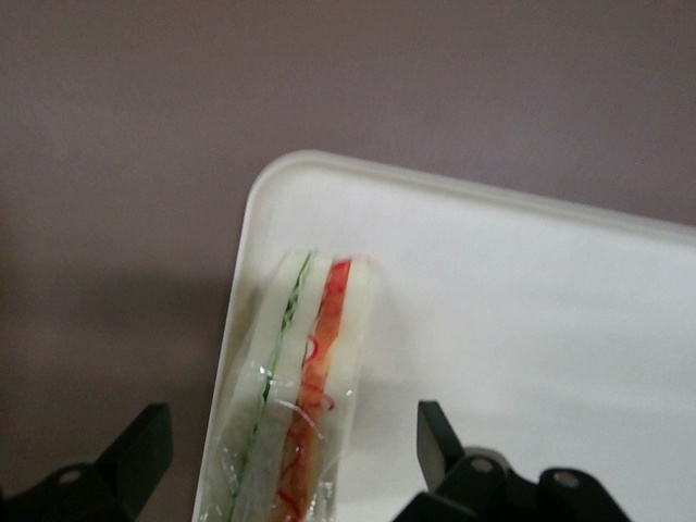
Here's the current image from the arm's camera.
am i right that the spot at (319, 450) is further from camera than the spot at (133, 443)
=> yes
Give me the range from the camera to the spot at (436, 471). I need it in mm.
=> around 119 mm
Distance of the spot at (650, 137) from the lens in mm?
=> around 240 mm
How much distance separates the camera from the spot at (648, 372) in mm?
=> around 249 mm
How far do you reckon the spot at (319, 450) is from the spot at (41, 102) in mm?
=> around 246 mm
So how far away from us is the spot at (41, 102) in this picture in mm?
=> around 240 mm
